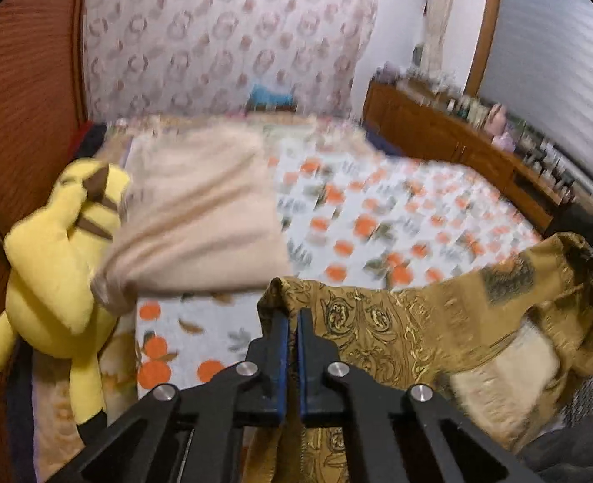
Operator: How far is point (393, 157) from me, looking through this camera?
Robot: 48.3 inches.
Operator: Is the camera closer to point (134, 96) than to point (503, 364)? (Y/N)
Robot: N.
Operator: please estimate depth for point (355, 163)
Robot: 16.9 inches.
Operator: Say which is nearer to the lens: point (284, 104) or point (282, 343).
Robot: Point (282, 343).
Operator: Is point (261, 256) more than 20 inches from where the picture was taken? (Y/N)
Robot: N.
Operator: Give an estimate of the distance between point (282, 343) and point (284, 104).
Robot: 79.5 inches.
